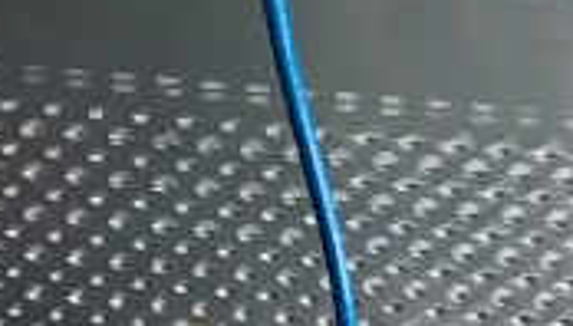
Prompt: Where along the depth axis is point x=495, y=1, counting from the camera?
(1) 16.4 inches
(2) 7.5 inches
Response: 1

Prompt: Between point x=205, y=172 and point x=67, y=324, what's the distance?
(1) 8.9 inches
(2) 4.1 inches
(3) 6.1 inches
(4) 2.8 inches
Response: 2

Prompt: the depth at point x=545, y=51?
(1) 16.5 inches
(2) 7.7 inches
(3) 35.5 inches
Response: 1

Prompt: Point x=67, y=324: less than 38 inches from camera?
(1) No
(2) Yes
Response: 2

Prompt: Point x=205, y=172: more than 32 inches from the lens or not?
(1) Yes
(2) No
Response: 2

